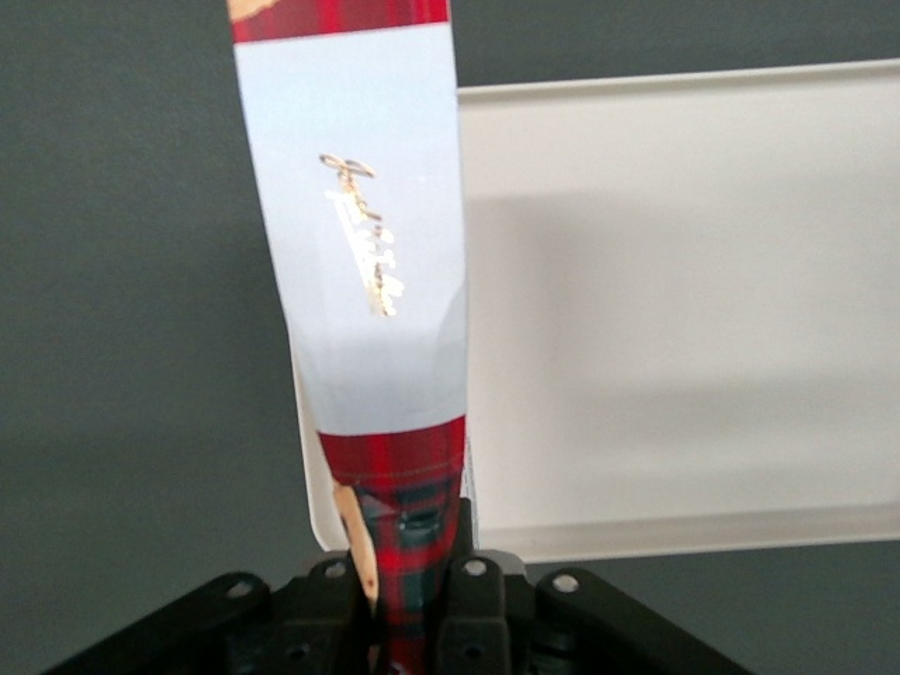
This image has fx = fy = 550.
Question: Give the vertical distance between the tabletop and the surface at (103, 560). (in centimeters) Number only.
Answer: 0.0

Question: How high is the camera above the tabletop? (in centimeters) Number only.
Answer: 31.4

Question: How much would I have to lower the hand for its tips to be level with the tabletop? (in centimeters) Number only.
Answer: 16.2

